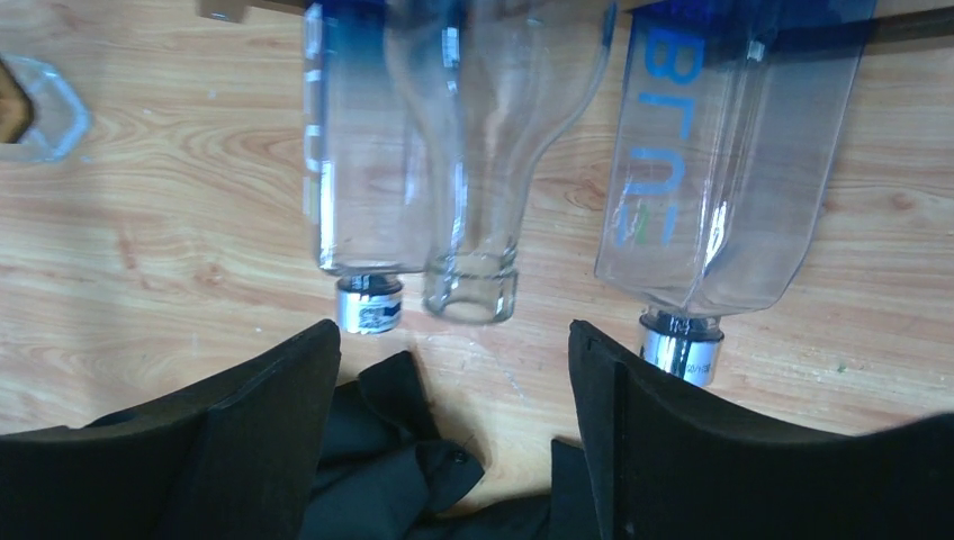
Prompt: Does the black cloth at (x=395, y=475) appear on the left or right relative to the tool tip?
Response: left

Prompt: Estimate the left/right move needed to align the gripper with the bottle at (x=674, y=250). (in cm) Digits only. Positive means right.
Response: +8.3

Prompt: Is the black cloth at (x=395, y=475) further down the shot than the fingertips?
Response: yes

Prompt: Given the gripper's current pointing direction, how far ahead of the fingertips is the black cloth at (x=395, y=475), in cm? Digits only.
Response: 1.4

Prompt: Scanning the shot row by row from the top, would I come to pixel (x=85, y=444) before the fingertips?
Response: no

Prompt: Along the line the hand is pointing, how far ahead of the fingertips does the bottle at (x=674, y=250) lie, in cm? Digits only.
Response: 4.2

